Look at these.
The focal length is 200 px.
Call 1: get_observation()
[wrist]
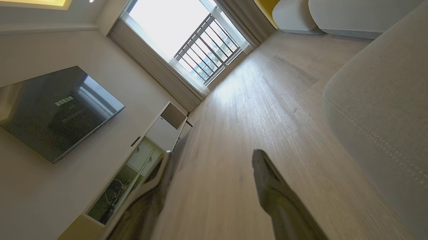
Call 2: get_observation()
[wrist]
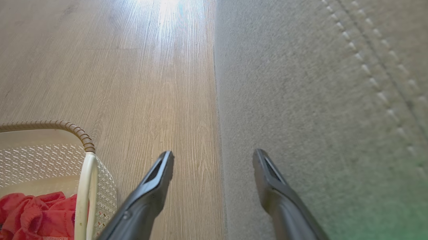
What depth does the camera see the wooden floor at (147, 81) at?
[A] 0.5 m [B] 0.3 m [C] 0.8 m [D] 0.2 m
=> [A]
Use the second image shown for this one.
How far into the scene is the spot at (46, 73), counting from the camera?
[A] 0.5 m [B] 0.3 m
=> [A]
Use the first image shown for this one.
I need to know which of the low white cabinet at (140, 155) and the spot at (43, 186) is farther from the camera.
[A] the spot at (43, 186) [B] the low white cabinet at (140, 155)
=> [B]
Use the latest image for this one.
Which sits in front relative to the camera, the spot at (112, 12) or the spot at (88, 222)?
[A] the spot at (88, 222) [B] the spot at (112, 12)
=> [A]
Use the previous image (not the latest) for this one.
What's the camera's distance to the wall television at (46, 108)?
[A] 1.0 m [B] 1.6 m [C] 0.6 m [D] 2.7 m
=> [B]
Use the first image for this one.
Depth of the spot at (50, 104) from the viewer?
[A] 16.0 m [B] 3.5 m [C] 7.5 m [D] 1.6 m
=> [D]
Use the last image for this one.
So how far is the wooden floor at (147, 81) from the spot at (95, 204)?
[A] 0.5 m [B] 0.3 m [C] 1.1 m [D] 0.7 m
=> [B]
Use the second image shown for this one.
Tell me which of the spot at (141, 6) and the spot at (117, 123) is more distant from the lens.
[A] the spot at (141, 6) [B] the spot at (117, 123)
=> [A]
